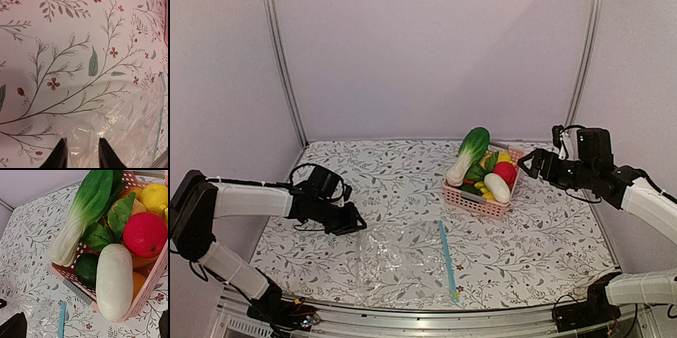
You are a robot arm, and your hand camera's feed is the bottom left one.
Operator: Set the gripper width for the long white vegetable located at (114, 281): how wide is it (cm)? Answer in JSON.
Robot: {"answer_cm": 5.5}
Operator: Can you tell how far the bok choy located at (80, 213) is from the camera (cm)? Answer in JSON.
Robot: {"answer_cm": 29.6}
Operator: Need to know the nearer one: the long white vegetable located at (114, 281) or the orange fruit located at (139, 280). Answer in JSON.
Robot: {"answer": "long white vegetable"}
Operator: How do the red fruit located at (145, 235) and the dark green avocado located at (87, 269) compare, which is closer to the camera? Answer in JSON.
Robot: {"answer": "red fruit"}
